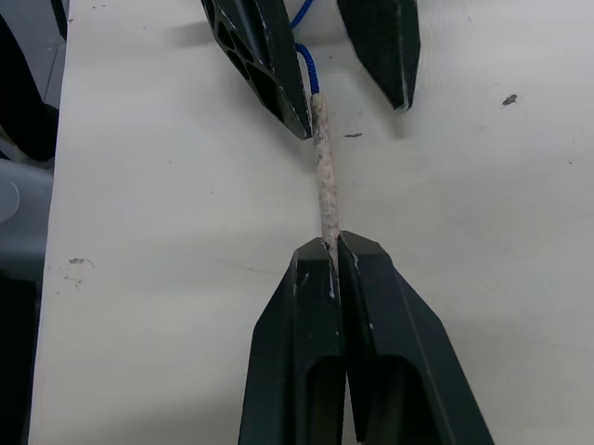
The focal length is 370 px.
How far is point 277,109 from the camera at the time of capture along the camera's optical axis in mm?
112

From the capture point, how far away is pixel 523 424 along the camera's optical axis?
3.51 inches

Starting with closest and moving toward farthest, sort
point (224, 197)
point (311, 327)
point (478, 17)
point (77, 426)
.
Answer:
point (311, 327) → point (77, 426) → point (224, 197) → point (478, 17)

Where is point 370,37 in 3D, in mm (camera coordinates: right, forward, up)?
(25, 119, 60)

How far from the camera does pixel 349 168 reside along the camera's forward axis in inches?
4.74

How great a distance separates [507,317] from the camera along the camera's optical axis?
10.0 cm

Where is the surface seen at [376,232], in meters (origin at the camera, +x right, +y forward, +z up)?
(0.024, 0.111, -0.004)

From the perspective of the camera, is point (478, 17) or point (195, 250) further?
point (478, 17)

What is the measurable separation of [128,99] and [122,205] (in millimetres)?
45

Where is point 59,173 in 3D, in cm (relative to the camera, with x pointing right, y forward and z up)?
(-8.0, 12.3, 1.6)

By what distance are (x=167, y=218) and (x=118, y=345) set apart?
0.129ft

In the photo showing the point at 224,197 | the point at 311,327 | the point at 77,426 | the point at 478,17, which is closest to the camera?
the point at 311,327

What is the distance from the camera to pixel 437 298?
10.2 centimetres

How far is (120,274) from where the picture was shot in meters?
0.108

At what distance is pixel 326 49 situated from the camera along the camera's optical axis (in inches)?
5.65

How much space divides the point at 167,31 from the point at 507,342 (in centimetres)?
16.7

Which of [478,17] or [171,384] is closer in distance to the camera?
[171,384]

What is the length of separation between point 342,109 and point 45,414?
0.416 feet

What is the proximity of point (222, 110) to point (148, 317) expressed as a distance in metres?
0.075

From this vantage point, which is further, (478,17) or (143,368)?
(478,17)

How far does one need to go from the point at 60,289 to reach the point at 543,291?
0.140m

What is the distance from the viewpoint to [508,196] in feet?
0.382

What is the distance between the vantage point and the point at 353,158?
0.400ft
